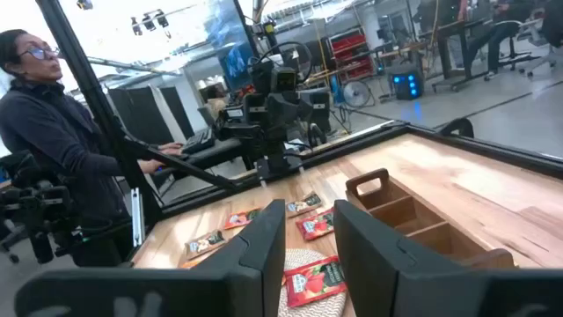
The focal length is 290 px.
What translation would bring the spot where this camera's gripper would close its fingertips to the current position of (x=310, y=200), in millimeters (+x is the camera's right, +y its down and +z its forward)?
(47, 65, 478)

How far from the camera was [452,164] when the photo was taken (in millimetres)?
532

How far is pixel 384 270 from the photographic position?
0.065 m

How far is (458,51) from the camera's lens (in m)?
4.094

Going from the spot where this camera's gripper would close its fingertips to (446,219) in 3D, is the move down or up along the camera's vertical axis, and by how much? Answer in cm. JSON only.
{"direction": "down", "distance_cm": 4.8}

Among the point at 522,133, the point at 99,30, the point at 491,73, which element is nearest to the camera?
the point at 522,133

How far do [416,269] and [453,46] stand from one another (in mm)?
4994

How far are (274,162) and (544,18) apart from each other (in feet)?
14.870

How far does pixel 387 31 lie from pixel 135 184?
4486 millimetres

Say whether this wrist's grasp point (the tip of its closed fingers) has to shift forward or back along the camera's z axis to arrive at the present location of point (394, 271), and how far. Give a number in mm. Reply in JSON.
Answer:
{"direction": "back", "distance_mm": 49}

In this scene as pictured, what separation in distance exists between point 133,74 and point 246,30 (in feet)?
11.782

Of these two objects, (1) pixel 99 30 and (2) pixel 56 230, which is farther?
(1) pixel 99 30

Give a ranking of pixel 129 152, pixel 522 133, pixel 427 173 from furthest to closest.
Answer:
1. pixel 522 133
2. pixel 129 152
3. pixel 427 173

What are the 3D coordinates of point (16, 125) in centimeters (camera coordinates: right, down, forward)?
(-77.6, -9.9, 82.7)

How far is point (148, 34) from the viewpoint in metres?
3.870

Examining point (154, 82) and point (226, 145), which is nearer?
point (226, 145)

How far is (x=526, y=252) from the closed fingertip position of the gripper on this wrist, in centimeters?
32.4

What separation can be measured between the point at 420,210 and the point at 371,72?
4491 mm

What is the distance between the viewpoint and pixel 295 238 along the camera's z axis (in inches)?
18.71

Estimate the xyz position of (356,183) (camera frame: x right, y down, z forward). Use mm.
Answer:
(117, 38, 453)

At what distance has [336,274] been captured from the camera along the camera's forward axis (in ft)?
1.139

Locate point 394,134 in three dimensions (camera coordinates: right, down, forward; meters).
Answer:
(0.304, -0.069, 0.778)

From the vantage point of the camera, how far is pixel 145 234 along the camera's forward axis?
69.8 cm

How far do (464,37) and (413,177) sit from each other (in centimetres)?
455.1

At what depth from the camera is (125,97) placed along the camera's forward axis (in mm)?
3822

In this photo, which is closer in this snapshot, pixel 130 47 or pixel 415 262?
pixel 415 262

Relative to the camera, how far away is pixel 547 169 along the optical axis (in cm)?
41.0
